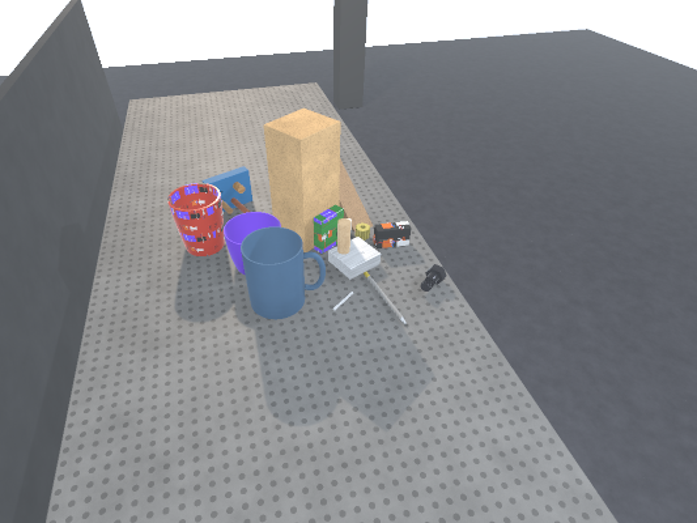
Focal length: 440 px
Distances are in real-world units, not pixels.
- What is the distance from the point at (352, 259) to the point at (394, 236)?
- about 0.112m
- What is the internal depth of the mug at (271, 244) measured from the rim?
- about 0.122m
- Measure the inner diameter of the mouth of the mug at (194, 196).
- about 0.091m
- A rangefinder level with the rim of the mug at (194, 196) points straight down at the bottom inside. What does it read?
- about 0.112m
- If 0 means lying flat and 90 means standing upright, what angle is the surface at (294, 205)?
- about 90 deg
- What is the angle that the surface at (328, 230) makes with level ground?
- about 90 deg
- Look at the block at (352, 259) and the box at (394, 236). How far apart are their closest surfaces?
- about 0.025m
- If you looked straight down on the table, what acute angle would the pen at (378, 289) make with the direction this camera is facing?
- about 28 deg
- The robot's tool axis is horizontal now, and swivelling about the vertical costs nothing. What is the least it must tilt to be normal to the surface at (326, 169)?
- about 0 deg
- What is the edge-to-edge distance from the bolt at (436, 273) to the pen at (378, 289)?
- about 0.064m
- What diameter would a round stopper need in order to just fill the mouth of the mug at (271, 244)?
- about 0.095m
